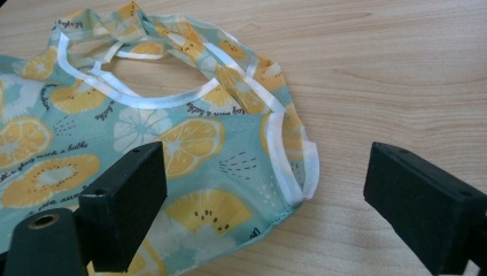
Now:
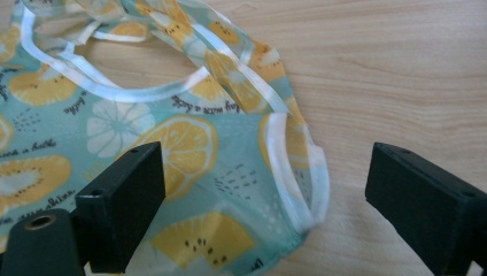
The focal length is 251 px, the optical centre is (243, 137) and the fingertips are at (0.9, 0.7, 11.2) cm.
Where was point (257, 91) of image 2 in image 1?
[261, 99]
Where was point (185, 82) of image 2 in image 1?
[198, 91]
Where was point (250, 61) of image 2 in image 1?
[255, 74]
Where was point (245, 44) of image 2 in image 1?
[250, 59]
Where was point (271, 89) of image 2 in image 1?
[273, 97]
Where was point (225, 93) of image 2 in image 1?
[233, 100]
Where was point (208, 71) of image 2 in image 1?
[218, 82]
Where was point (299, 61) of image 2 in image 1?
[298, 73]
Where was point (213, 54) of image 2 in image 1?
[222, 68]
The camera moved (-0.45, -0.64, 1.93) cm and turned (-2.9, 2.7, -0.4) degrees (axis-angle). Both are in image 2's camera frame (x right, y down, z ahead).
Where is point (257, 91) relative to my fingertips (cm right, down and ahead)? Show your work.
Match in image 1: (261, 99)
Lens distortion: small
Without the rotation = (261, 99) rotated by (2.9, -2.7, 0.4) degrees = (250, 86)
Parallax in x = 250 - 257 = -7 px, too small to triangulate
Estimated depth ≈ 14.2 cm
Right of the camera = (x - centre x) · depth / focal length = (257 - 243) · 14.2 / 251 = 0.8 cm
Down from the camera = (y - centre y) · depth / focal length = (91 - 137) · 14.2 / 251 = -2.6 cm
Offset = (right, down, depth) - fingertips = (0.8, -2.6, 14.2) - (0.9, 0.7, 11.2) = (-0.1, -3.3, 3.0) cm
Is that point where the fingertips would close? no
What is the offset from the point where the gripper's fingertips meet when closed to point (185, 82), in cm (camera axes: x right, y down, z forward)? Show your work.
Match in image 1: (198, 91)
Lens distortion: small
Without the rotation = (198, 91) rotated by (2.9, -2.7, 0.4) degrees = (185, 77)
Parallax in y = 77 - 82 = -5 px, too small to triangulate
Estimated depth ≈ 16.2 cm
Right of the camera = (x - centre x) · depth / focal length = (185 - 243) · 16.2 / 251 = -3.7 cm
Down from the camera = (y - centre y) · depth / focal length = (82 - 137) · 16.2 / 251 = -3.5 cm
Offset = (right, down, depth) - fingertips = (-3.7, -3.5, 16.2) - (0.9, 0.7, 11.2) = (-4.6, -4.2, 5.0) cm
Is that point where the fingertips would close? no
